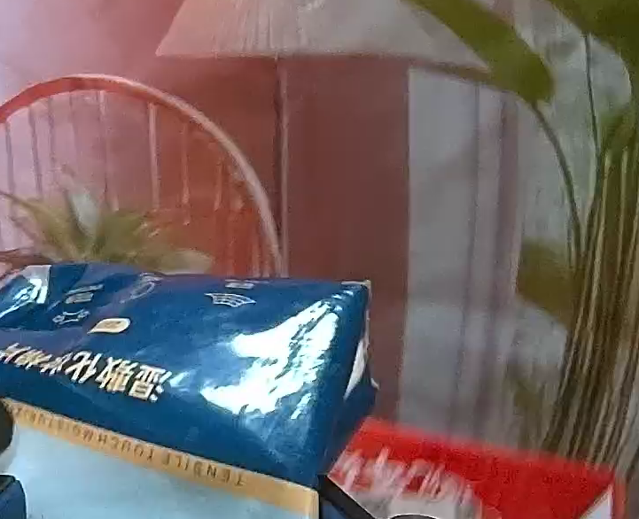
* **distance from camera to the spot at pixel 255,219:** 0.602 m
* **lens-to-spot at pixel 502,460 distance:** 0.333 m
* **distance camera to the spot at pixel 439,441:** 0.347 m
